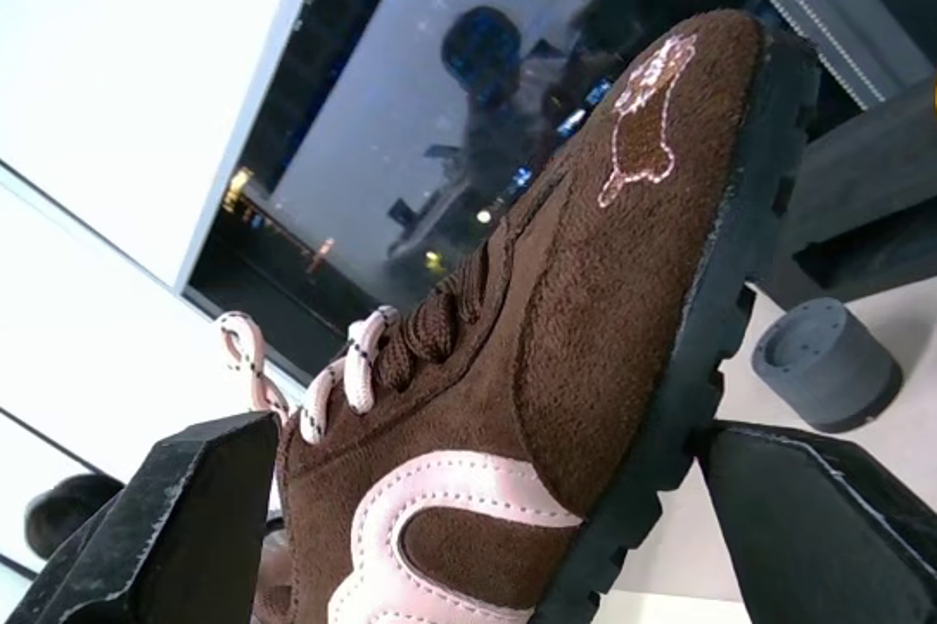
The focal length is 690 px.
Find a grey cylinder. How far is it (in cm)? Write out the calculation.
Position in the image: (818, 358)
Edges: (780, 319), (877, 416)
Size in pixels = sqrt((877 - 780)^2 + (416 - 319)^2) = 137 px
Real size ≈ 8.2 cm
Depth = focal length * real size / size in pixels = 690 * 8.2 / 137 = 41.3 cm
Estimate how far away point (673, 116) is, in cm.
10.1
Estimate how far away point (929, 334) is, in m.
0.410
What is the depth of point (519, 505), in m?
0.111
